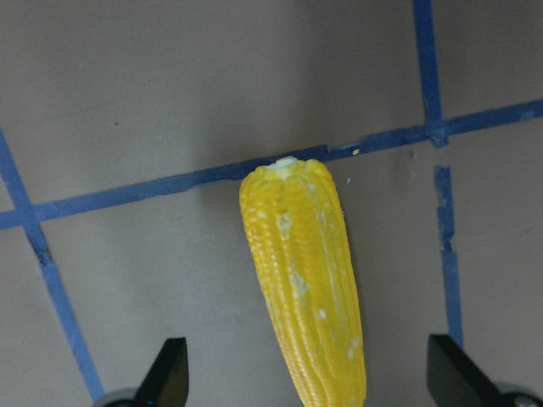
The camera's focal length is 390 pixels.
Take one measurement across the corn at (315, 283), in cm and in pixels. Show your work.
True size ≈ 4.8 cm
Edge pixels: (265, 296), (353, 274)
Size in pixels = √((353 − 265)² + (296 − 274)²) = 91 px
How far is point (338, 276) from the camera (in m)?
0.20
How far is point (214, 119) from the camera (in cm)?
21.5
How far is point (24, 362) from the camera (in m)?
0.25
